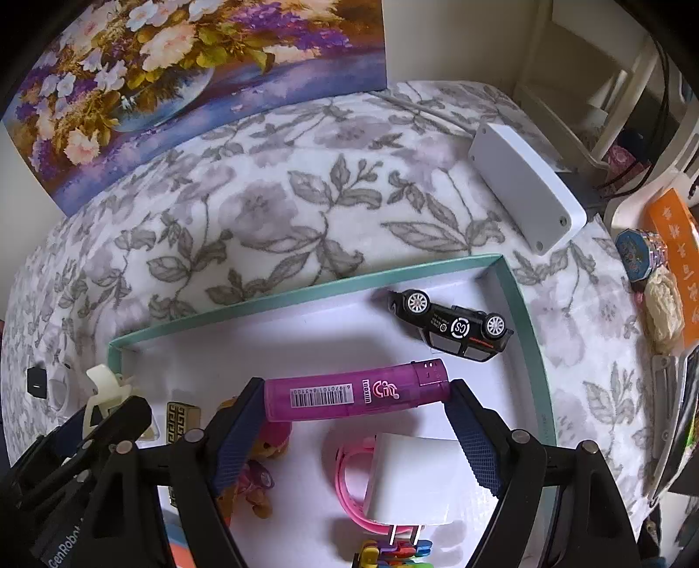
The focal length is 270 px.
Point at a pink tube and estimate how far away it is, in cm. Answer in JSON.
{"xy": [399, 387], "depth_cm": 10.8}
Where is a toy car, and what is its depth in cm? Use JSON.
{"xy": [469, 334], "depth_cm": 13.1}
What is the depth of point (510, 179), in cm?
17.0
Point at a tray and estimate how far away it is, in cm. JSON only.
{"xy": [338, 326], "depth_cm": 16.6}
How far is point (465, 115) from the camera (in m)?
0.233
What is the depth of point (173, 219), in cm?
20.9
